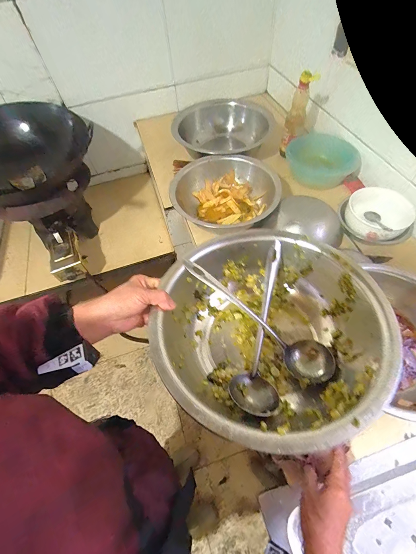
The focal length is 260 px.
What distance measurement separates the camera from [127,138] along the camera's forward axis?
121.5cm

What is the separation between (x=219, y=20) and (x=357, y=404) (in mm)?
1366

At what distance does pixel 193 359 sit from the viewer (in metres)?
0.418

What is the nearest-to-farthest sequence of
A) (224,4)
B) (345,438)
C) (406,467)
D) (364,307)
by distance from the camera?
(345,438)
(364,307)
(406,467)
(224,4)

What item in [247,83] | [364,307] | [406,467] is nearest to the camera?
[364,307]

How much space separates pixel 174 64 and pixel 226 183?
640 millimetres

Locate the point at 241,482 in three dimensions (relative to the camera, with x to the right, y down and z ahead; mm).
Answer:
(141, 873, 1096)

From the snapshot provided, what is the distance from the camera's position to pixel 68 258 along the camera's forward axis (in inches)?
35.85

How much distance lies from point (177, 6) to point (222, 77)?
0.333 meters

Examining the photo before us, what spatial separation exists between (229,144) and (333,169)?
420 millimetres

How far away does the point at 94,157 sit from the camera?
1.230 metres

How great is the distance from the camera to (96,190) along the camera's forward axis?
1334 mm

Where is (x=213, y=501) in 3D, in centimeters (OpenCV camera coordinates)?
(2.2, 93.5, 107.7)

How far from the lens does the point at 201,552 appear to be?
0.998m

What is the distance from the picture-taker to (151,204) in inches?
48.28

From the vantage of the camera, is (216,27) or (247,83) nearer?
(216,27)

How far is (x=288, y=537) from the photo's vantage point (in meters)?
0.426

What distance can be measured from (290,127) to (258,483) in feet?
4.569

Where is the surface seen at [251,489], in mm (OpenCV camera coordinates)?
(184, 889, 1080)

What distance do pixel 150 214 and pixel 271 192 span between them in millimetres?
670

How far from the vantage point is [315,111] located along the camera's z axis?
0.943 m

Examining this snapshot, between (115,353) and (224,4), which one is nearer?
(224,4)

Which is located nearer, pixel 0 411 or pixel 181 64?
pixel 0 411
